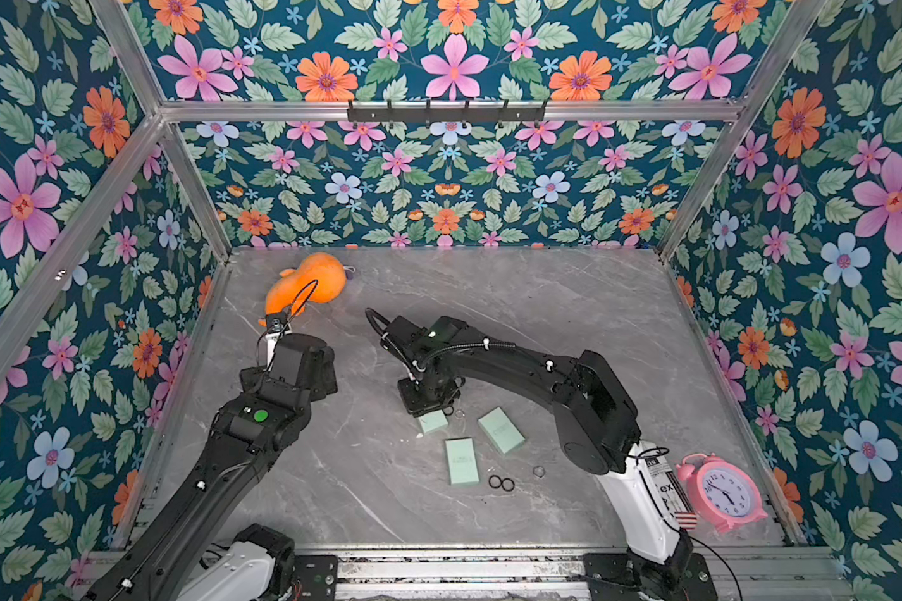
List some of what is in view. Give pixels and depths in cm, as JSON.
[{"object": "mint green box lid", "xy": [462, 463], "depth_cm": 85.6}, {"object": "pink alarm clock", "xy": [723, 493], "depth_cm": 81.6}, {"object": "aluminium base rail", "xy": [527, 584], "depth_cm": 75.3}]
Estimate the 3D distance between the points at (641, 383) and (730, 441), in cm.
18.7
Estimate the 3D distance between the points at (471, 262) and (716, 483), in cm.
69.4
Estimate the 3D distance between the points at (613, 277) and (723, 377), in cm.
32.8
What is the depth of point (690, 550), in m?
0.675
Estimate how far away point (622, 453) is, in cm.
58.7
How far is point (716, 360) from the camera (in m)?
1.077
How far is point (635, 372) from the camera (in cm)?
100.8
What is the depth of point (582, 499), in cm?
84.0
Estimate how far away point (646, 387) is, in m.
0.981
